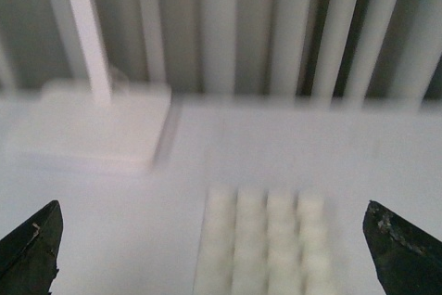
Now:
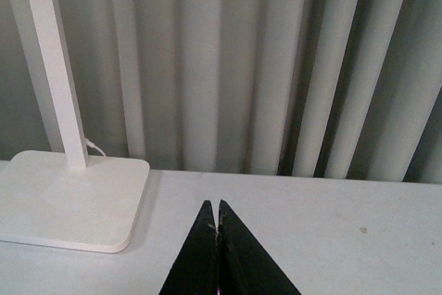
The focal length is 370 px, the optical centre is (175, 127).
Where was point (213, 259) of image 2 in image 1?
on the gripper
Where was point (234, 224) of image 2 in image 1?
on the gripper
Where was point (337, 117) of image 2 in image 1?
out of view
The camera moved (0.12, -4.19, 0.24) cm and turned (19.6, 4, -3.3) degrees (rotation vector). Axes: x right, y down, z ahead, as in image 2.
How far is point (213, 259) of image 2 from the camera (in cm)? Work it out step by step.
Match in image 1: it moves with the camera, so can't triangulate
Estimated depth ≈ 7.7 cm
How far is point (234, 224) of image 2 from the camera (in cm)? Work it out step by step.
Match in image 1: it moves with the camera, so can't triangulate
Estimated depth ≈ 8.8 cm
